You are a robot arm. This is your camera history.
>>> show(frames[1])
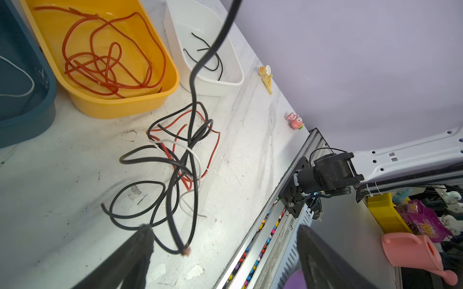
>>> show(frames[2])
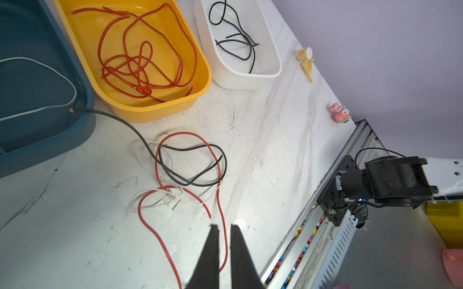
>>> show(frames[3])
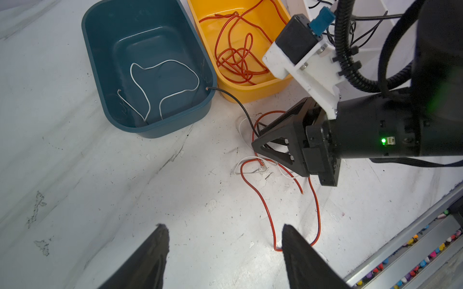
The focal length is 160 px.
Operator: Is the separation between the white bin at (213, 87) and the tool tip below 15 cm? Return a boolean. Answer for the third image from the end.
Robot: False
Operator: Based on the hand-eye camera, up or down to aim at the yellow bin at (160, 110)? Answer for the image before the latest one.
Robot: It's up.
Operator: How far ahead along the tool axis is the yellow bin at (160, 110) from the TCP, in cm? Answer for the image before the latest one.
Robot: Roughly 16.2 cm.
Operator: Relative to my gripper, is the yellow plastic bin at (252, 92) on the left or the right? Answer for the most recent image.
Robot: For the yellow plastic bin at (252, 92), it's right.
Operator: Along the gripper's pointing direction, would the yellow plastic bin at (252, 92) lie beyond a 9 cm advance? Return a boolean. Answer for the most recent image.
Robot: True
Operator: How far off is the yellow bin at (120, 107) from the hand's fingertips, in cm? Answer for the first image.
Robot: My estimate: 23.1 cm.
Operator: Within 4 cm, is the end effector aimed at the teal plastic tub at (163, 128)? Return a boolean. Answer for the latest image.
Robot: False
